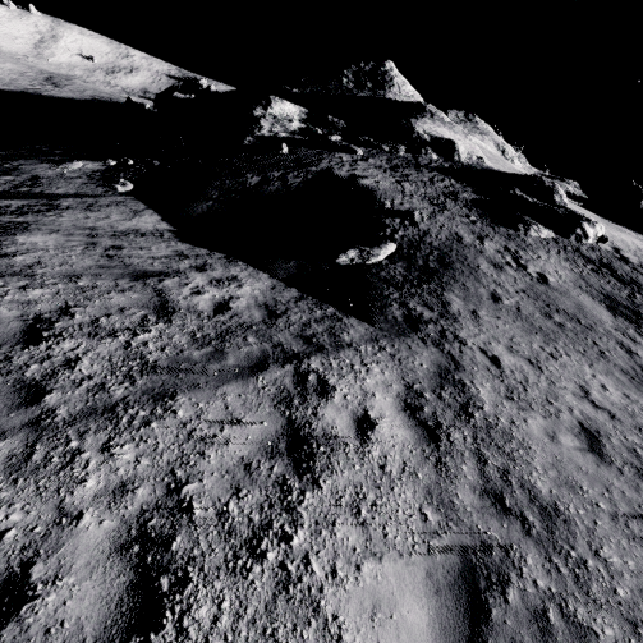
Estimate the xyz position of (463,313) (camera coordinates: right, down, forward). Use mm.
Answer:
(3793, -214, 10582)

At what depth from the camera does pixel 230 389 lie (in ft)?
19.2

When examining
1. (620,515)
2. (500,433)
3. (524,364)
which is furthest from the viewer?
(524,364)

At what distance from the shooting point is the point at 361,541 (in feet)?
14.5

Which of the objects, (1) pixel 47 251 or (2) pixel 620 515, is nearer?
(2) pixel 620 515

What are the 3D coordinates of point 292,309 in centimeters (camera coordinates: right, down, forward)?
(-61, -27, 916)

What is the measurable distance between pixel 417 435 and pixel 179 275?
647cm

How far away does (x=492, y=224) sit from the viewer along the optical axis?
19.9m

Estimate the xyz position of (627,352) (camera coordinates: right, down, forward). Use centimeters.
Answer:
(831, 82, 1053)

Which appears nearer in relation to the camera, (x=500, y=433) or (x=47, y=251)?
(x=500, y=433)

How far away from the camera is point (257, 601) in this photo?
12.1 feet

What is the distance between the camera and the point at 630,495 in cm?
570

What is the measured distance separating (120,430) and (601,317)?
44.9 feet

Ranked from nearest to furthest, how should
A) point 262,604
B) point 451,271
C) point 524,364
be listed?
point 262,604, point 524,364, point 451,271

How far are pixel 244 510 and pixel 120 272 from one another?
20.9ft

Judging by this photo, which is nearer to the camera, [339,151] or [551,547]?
[551,547]

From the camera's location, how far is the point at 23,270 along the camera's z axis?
782 centimetres

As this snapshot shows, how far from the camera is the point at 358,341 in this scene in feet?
26.3

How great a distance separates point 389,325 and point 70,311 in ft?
19.4

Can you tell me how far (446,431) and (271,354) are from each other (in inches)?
122

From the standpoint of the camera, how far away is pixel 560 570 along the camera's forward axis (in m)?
4.55

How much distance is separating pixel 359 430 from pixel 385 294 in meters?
5.43

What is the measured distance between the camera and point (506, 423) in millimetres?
6646
